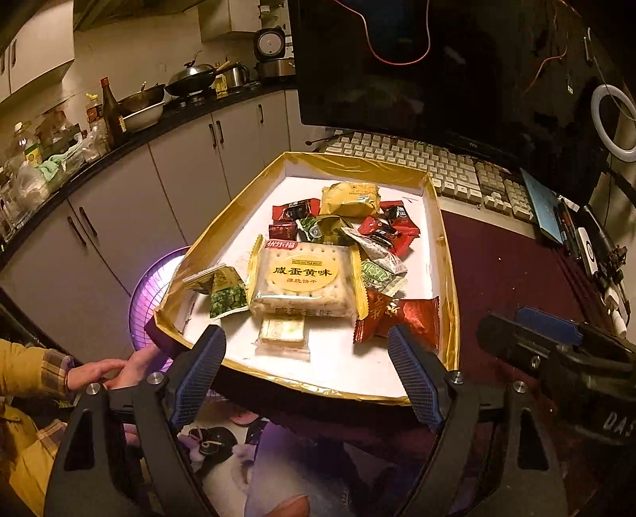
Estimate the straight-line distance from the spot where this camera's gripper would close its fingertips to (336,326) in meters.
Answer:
0.073

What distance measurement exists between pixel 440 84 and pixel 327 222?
0.349 m

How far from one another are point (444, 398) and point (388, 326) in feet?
0.356

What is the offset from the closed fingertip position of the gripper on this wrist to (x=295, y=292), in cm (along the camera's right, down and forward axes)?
(-0.9, -1.0, 5.8)

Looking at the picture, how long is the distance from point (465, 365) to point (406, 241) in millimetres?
142

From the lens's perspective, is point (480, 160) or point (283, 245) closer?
point (283, 245)

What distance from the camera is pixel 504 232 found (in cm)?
28.9

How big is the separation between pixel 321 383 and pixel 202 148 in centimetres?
111.8

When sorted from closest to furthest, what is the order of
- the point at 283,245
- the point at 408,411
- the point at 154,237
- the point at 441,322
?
1. the point at 408,411
2. the point at 441,322
3. the point at 283,245
4. the point at 154,237

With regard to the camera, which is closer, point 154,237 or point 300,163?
point 300,163

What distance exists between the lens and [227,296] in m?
0.188

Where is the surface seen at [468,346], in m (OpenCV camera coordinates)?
(0.144, 0.077, 0.176)

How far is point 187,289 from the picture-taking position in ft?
0.641

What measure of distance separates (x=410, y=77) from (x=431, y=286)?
0.368 metres

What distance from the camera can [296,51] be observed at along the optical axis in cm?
34.1

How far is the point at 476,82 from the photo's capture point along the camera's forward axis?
26.4 cm

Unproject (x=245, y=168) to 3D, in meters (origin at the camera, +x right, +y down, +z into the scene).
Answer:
(-0.352, -0.529, 1.300)

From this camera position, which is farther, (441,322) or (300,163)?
(300,163)

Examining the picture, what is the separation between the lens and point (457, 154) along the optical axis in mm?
383

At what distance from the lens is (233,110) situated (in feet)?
3.469

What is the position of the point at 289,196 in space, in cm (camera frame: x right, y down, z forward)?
(-2.6, -9.0, 33.6)

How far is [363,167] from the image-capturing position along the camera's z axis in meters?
0.345

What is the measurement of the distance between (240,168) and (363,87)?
1031 mm

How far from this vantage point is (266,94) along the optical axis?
1.233m

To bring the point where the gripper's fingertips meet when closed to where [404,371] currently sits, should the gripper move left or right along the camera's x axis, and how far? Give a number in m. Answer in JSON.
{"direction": "right", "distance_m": 0.041}

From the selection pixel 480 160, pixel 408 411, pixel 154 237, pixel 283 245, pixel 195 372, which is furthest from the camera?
pixel 154 237

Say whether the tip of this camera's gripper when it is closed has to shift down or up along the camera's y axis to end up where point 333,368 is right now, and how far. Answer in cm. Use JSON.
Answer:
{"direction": "down", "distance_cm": 4.6}
